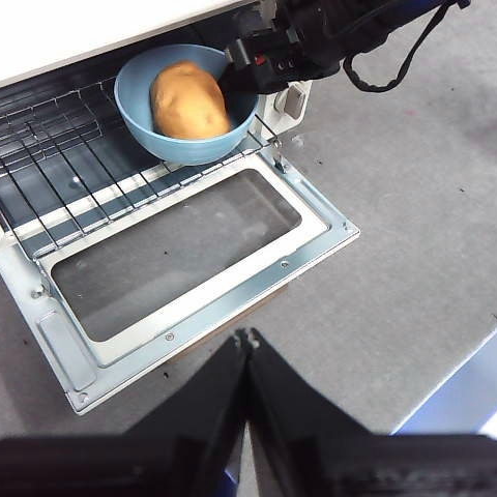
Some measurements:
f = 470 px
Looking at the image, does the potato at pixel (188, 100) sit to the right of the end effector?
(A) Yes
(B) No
B
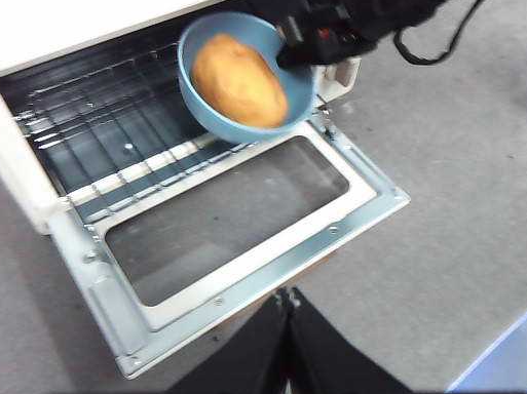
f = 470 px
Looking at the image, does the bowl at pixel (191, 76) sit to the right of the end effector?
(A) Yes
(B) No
B
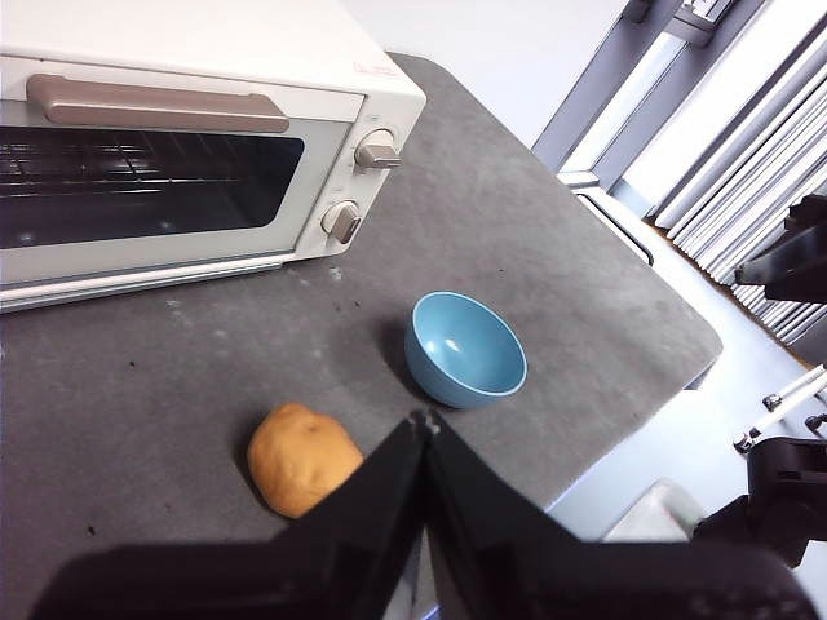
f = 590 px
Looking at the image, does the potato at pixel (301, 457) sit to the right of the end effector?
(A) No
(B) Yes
A
